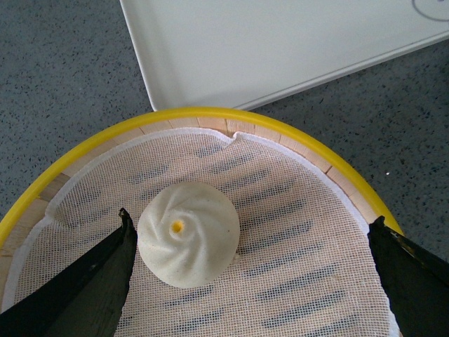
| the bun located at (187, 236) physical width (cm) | 5.6 |
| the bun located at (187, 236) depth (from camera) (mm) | 140 |
